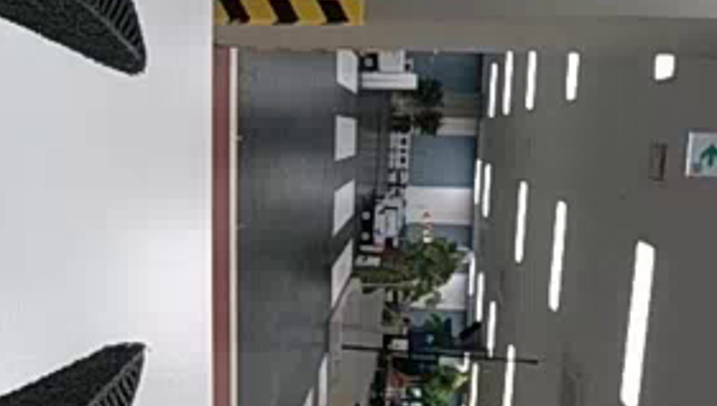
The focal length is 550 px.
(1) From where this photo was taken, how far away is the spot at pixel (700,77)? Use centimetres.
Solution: Roughly 330.7 cm from the viewpoint.
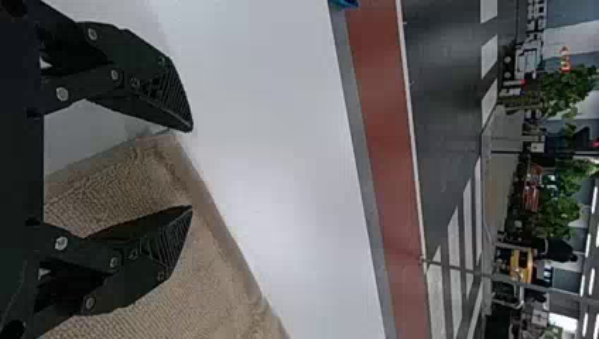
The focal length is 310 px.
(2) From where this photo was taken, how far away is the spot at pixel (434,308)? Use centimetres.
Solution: Roughly 386.7 cm from the viewpoint.
